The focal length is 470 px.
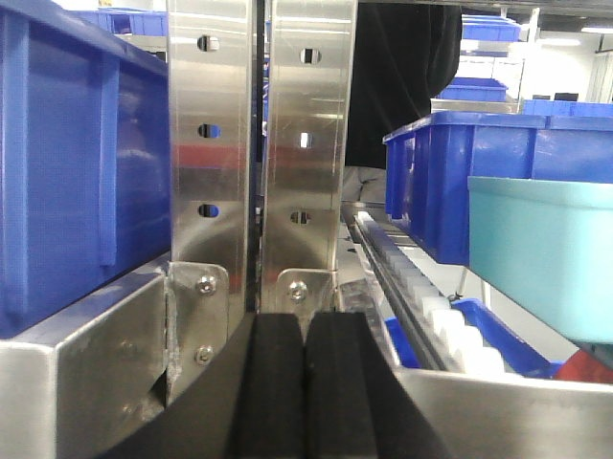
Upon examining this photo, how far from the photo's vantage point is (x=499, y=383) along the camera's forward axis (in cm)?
21.2

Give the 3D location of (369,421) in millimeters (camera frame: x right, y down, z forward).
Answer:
(11, 33, 74)

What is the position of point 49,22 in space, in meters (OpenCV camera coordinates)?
(-0.120, -0.091, 0.232)

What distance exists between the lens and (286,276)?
12.09 inches

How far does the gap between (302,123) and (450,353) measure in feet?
0.55

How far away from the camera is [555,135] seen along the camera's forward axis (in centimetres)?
50.1

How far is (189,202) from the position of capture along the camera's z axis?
0.983ft

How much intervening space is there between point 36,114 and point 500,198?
0.38 meters

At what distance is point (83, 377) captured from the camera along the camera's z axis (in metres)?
0.23

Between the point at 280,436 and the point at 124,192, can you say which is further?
the point at 124,192

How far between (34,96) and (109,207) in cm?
9.1

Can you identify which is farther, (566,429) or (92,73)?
(92,73)

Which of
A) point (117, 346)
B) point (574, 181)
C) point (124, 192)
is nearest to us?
point (117, 346)

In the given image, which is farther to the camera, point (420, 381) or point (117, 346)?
point (117, 346)

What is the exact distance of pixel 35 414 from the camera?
19.8 cm

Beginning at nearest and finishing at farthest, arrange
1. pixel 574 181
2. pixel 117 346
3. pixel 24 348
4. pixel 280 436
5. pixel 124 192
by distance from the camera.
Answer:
pixel 280 436 → pixel 24 348 → pixel 117 346 → pixel 124 192 → pixel 574 181

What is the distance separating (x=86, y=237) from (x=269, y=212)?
4.57 inches

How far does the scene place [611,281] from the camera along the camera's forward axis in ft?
0.86

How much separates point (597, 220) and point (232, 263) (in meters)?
0.23

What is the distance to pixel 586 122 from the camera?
0.51 meters

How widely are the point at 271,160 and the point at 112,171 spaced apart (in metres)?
0.10

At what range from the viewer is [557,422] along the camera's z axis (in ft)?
0.69

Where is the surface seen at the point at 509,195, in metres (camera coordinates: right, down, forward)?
(0.191, -0.011, 0.425)
